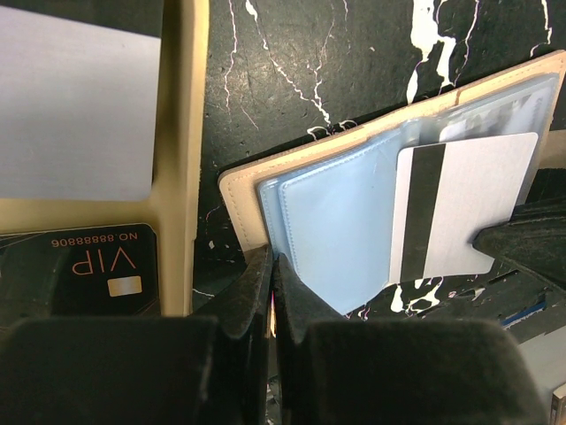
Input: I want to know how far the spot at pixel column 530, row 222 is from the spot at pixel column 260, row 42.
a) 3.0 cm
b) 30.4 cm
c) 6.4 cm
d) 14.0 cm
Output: d) 14.0 cm
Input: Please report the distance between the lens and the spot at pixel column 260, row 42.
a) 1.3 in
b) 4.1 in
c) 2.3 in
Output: b) 4.1 in
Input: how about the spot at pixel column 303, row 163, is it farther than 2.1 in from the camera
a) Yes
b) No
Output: a) Yes
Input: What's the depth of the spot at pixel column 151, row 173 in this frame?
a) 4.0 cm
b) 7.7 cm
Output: b) 7.7 cm
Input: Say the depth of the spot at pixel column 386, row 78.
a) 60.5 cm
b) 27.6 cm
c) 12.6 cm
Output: c) 12.6 cm
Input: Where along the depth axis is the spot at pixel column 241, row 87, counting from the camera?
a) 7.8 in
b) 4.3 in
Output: b) 4.3 in
